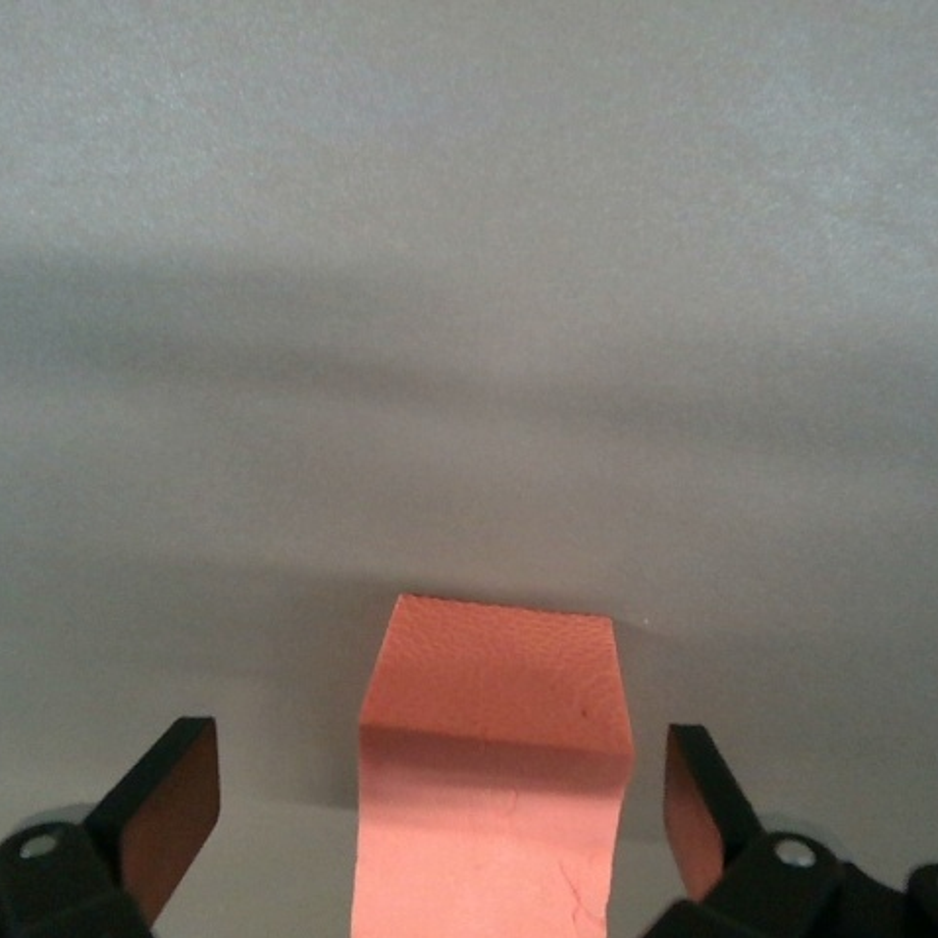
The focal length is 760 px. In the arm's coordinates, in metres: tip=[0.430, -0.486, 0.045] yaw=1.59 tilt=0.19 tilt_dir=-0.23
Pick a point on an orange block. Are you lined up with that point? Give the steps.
Orange block: at (489, 770)
Going straight down, the gripper lands at: (443, 766)
Gap right in the image ≈ 0.010 m
Gap up in the image ≈ 0.006 m
Image right, in the arm's axes = (cos(yaw), sin(yaw)) = (cos(1.59), sin(1.59)) = (-0.019, 1.000)
Image up, in the arm's axes = (-sin(yaw), cos(yaw)) = (-1.000, -0.019)
Move = gap right · image right + gap up · image up = 0.010 · (-0.019, 1.000) + 0.006 · (-1.000, -0.019) = (-0.006, 0.010) m
New position = tip + move = (0.430, -0.486) + (-0.006, 0.010) = (0.424, -0.476) m
Length of the move = √((-0.006)² + 0.010²) = 0.012 m
Lined up (within 0.02 m)? 0.012 < 0.02, so yes
